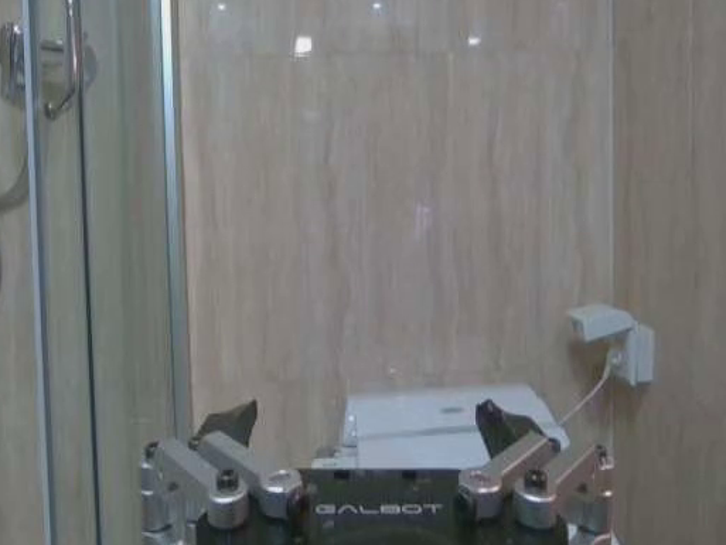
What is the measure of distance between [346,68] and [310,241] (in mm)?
336

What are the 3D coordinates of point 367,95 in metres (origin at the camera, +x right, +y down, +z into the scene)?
(0.006, -0.331, 1.154)

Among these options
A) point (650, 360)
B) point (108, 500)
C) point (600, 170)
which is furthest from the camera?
point (600, 170)

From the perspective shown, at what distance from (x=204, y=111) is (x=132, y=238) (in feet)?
1.111

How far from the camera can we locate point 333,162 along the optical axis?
3.785 ft

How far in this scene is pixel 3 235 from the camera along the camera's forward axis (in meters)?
1.103

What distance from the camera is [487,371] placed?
3.890 feet

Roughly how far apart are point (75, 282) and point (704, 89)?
1184 millimetres

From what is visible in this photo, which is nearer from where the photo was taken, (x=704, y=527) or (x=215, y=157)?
(x=704, y=527)

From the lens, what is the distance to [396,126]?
45.59 inches

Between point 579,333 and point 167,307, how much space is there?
97.4cm

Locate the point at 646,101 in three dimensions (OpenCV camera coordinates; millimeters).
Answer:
(645, -294, 1071)

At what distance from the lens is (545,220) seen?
119.0cm

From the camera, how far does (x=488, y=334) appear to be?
118.6 centimetres

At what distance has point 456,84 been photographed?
45.77 inches

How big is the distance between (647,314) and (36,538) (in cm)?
152.9

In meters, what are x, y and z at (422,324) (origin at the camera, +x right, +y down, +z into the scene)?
(0.145, 0.100, 1.173)

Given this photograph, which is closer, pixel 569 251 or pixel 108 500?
pixel 108 500

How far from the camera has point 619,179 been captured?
117.0 cm

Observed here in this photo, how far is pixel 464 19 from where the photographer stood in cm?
116.0

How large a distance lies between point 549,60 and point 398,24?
388 mm

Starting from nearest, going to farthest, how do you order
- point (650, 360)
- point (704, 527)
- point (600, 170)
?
point (704, 527) < point (650, 360) < point (600, 170)

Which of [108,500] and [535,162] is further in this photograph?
[535,162]
